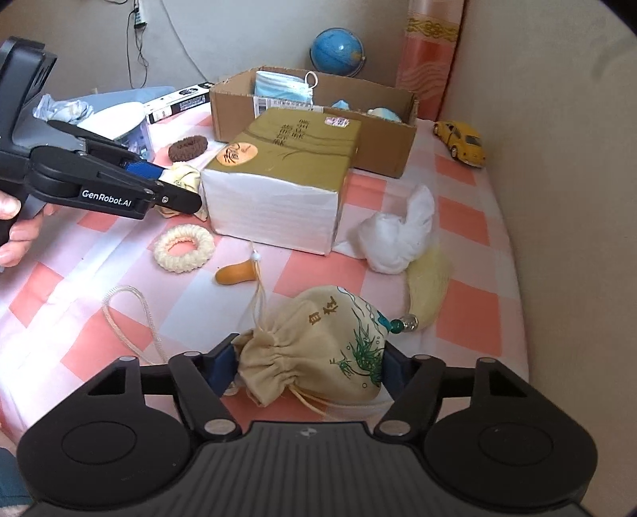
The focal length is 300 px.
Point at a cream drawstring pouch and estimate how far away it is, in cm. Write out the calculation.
Pixel: (321, 347)
Edge pixels: (235, 348), (384, 342)
Apparent span = sqrt((384 - 235)**2 + (348 - 342)**2) = 149 px
Physical span ~ 6.5 cm
Distance = focal length * physical span / apparent span = 300 * 6.5 / 149 = 13.1 cm
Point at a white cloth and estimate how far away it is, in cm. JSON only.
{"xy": [390, 241], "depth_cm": 19.5}
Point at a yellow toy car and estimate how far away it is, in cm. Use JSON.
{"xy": [461, 138], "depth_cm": 33.8}
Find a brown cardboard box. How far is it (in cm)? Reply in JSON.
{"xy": [385, 142], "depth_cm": 26.6}
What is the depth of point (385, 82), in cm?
105.7
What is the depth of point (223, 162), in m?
0.187
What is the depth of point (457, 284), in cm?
20.9
